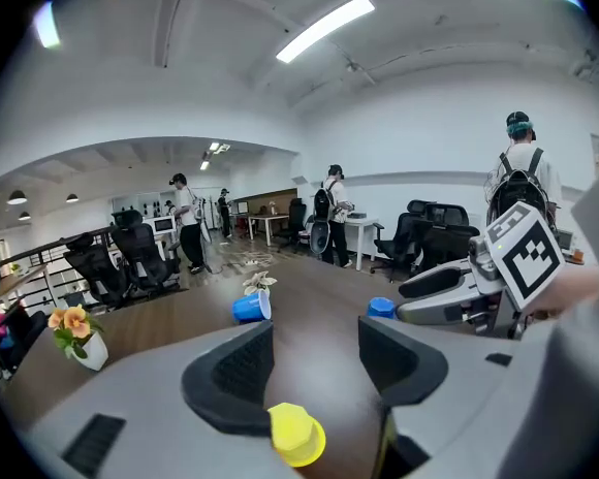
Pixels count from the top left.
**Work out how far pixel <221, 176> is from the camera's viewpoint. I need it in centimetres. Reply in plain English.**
The camera is separated from pixel <221, 176> by 519 cm.

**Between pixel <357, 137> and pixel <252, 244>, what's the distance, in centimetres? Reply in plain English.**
Straight-line distance, pixel <357, 137> to pixel <252, 244>: 343 cm.

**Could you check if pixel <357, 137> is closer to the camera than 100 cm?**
nope

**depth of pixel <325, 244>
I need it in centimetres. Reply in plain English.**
The camera is separated from pixel <325, 244> by 200 cm.

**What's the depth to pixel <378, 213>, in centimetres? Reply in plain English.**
In camera coordinates, pixel <378, 213> has a depth of 228 cm.

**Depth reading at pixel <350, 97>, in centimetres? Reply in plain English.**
The picture puts pixel <350, 97> at a depth of 202 cm.

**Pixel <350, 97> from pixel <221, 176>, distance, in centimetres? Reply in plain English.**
distance from pixel <350, 97> to pixel <221, 176> is roughly 486 cm

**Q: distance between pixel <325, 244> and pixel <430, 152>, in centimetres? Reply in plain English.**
As the crow flies, pixel <325, 244> to pixel <430, 152> is 189 cm.

